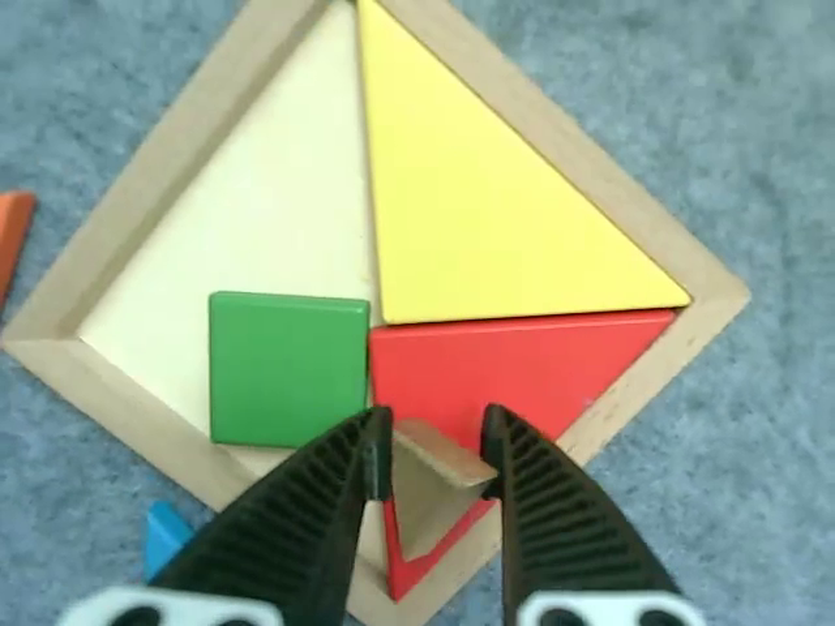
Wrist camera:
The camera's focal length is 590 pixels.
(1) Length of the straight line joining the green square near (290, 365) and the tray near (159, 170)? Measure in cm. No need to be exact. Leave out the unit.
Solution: 5
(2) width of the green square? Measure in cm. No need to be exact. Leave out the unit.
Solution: 4
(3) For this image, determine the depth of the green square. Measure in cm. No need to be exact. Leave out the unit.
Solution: 13
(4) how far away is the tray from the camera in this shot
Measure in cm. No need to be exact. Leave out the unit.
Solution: 13
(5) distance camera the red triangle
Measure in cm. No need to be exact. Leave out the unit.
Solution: 13
